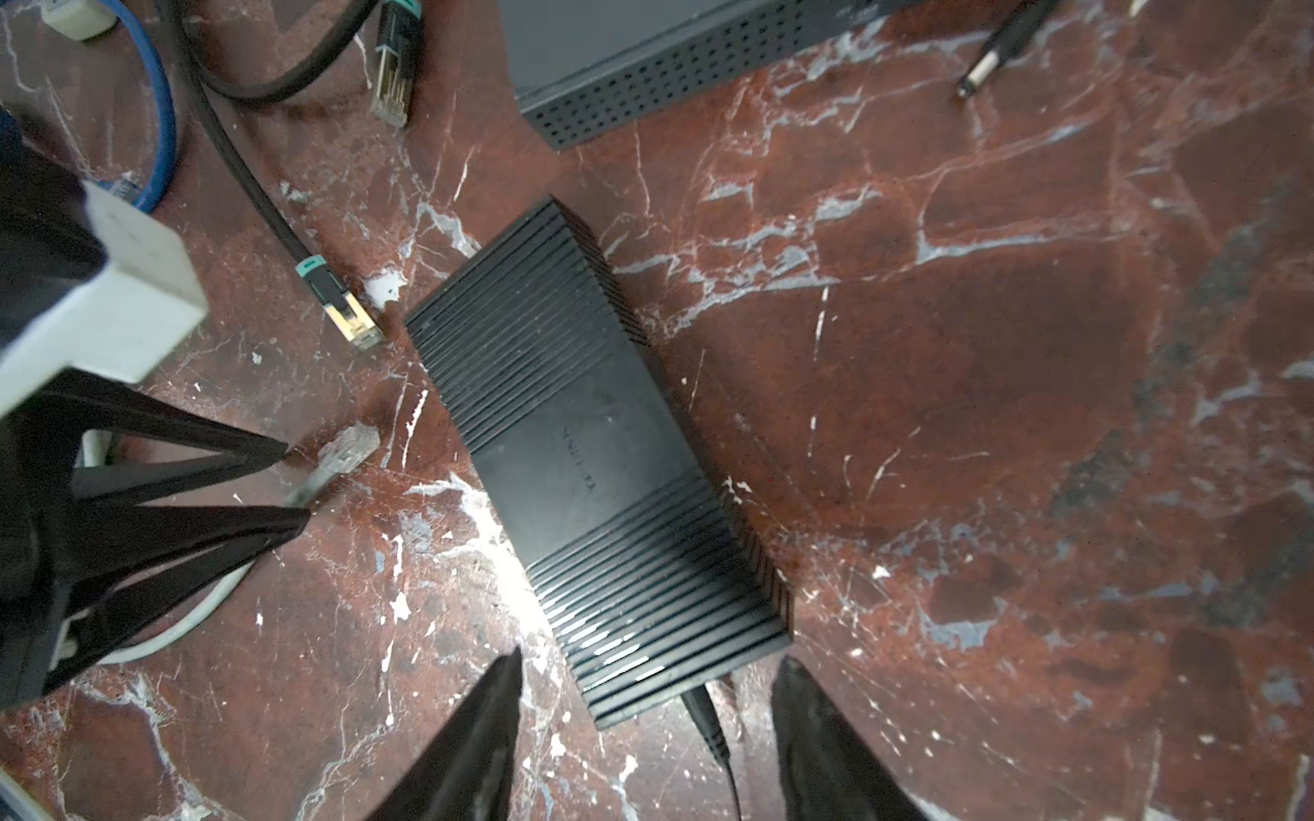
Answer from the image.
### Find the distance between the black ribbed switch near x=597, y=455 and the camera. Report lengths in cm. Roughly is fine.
14 centimetres

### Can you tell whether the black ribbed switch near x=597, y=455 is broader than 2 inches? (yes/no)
yes

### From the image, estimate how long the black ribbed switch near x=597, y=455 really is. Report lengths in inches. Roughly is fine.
5 inches

